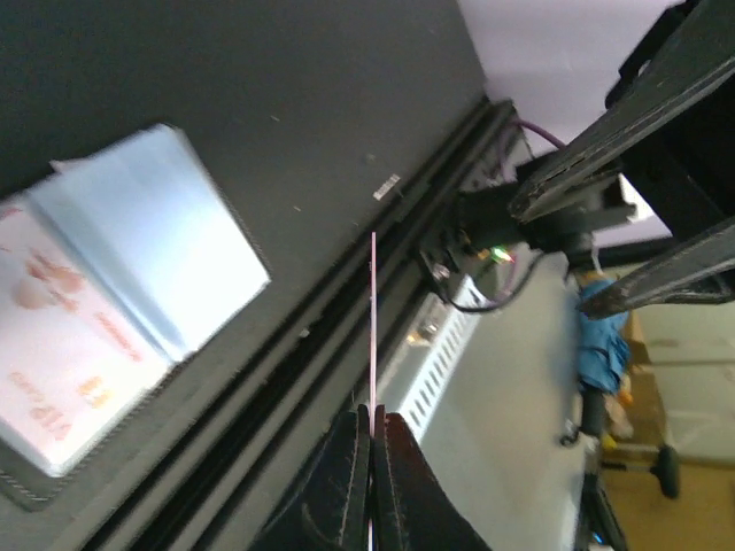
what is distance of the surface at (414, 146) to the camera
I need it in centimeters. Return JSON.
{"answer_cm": 42.6}
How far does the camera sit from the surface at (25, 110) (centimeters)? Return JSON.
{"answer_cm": 18.4}
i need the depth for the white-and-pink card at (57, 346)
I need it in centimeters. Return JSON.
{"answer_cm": 17.4}
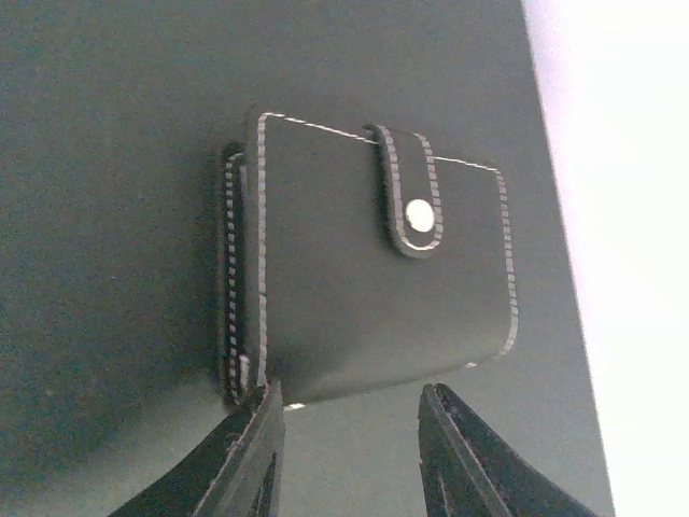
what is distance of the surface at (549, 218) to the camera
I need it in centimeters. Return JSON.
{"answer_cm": 24.4}
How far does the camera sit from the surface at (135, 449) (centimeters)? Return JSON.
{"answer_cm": 10.5}
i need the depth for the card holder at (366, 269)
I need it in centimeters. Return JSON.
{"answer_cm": 12.3}
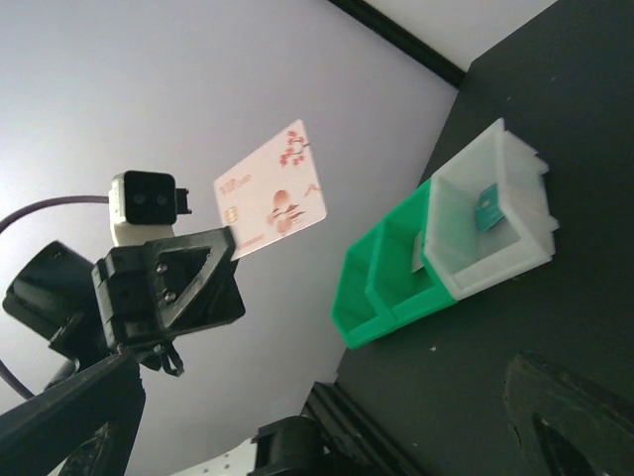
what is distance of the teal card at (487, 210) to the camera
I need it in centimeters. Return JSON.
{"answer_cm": 50.1}
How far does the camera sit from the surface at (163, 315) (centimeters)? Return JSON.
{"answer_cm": 26.0}
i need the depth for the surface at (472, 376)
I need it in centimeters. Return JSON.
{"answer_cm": 41.2}
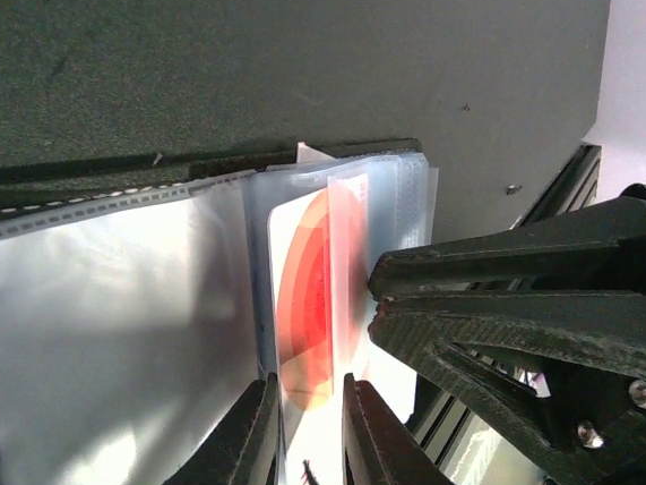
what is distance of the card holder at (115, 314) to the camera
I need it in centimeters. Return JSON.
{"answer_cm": 7.2}
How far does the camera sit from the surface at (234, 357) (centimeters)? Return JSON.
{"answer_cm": 9.7}
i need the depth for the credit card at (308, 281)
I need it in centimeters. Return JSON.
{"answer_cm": 10.0}
